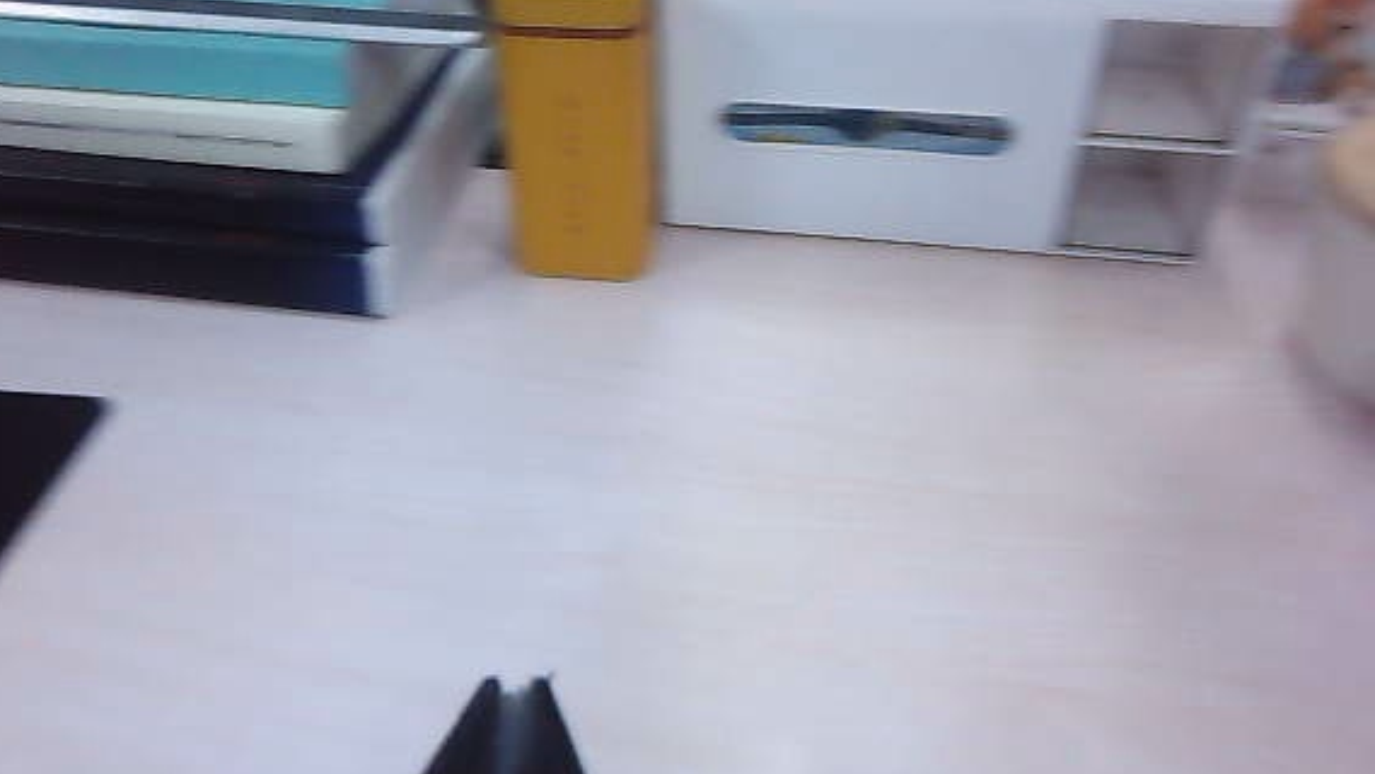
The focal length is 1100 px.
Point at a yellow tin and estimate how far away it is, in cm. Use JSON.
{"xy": [571, 93], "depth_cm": 42.9}
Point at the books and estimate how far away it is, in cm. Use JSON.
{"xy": [117, 93], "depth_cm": 47.7}
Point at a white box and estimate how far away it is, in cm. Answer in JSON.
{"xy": [965, 81], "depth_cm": 44.3}
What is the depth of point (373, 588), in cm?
34.5
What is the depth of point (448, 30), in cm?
45.0
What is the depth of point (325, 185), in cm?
45.2
